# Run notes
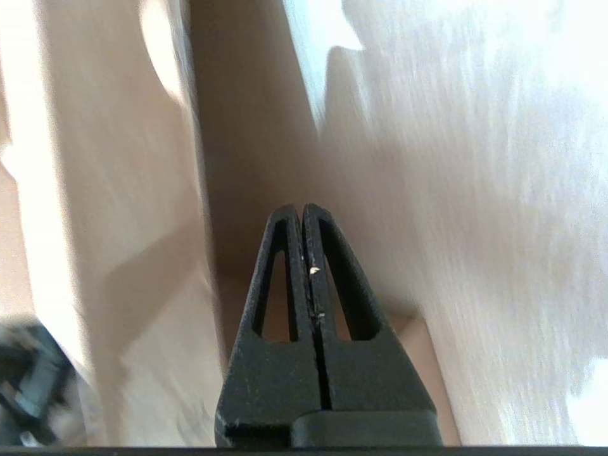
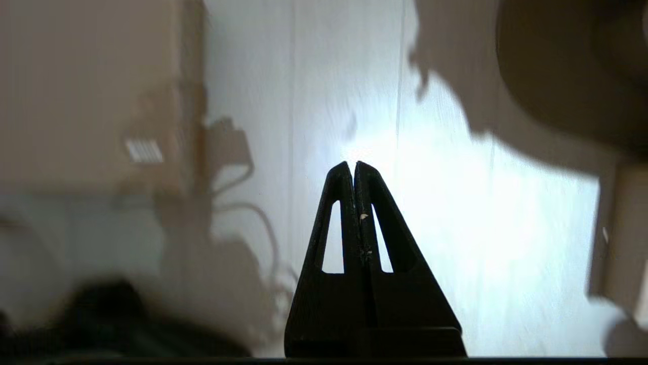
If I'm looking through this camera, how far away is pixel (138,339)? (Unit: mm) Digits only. 432
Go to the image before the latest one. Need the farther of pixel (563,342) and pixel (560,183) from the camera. pixel (563,342)
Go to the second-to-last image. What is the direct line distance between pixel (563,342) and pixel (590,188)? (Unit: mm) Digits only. 81
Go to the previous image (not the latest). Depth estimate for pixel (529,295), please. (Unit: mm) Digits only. 209
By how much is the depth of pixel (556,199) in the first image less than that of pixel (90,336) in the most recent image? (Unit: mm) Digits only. 245
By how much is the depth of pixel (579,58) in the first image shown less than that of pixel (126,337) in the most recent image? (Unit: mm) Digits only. 272
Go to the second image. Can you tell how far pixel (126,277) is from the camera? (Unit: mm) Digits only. 628
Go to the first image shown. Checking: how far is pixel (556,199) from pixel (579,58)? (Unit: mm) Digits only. 56
